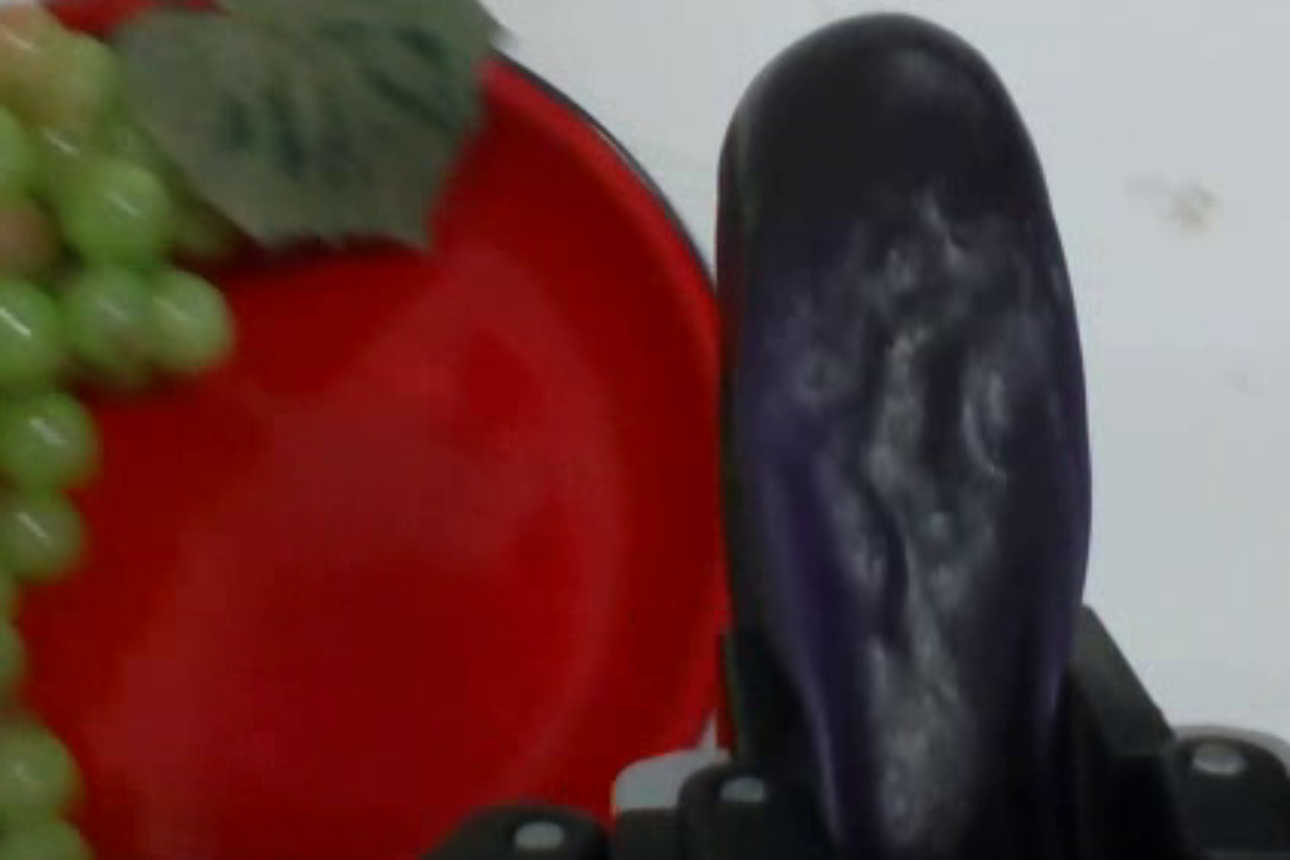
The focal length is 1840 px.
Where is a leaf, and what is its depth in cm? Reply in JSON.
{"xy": [315, 108], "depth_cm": 38.8}
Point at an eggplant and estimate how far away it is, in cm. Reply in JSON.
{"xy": [904, 358], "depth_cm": 17.5}
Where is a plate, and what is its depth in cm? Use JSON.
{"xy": [404, 580], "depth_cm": 40.5}
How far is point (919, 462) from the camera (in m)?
0.173
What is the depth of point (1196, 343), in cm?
42.8
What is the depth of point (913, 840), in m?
0.167
